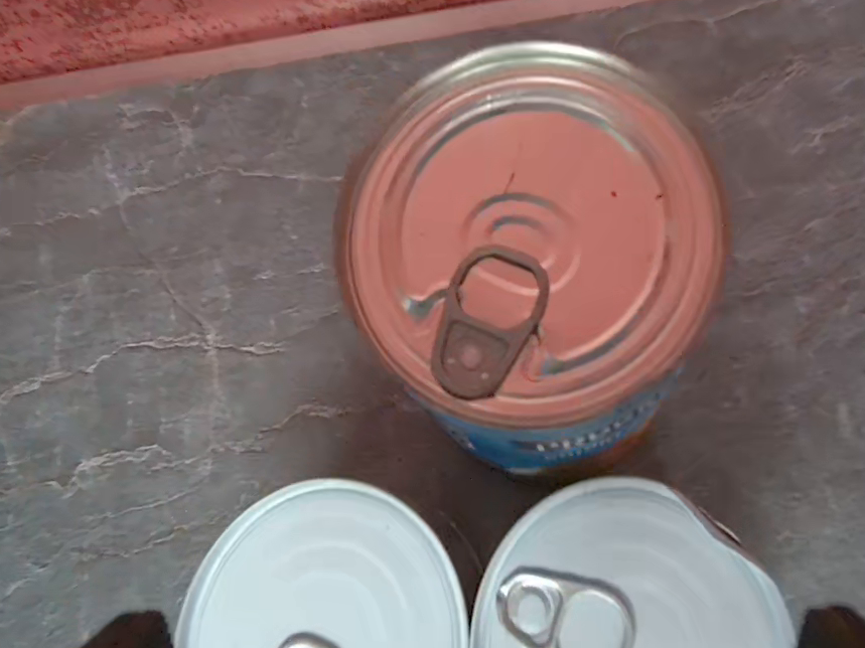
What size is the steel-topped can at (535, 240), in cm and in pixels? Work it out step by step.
Physical size ≈ 8.6 cm
Edge pixels: (401, 98), (671, 384)
Size in pixels = √((671 - 401)² + (384 - 98)²) = 393 px
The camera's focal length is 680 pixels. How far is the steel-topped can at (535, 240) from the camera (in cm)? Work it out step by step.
Depth = focal length × physical size / size in pixels = 680 × 8.6 / 393 = 14.9 cm
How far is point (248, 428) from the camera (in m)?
0.254
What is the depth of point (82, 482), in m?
0.256
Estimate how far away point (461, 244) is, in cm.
15.1
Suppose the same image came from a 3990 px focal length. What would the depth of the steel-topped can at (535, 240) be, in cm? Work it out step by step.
Depth = focal length × physical size / size in pixels = 3990 × 8.6 / 393 = 87.3 cm
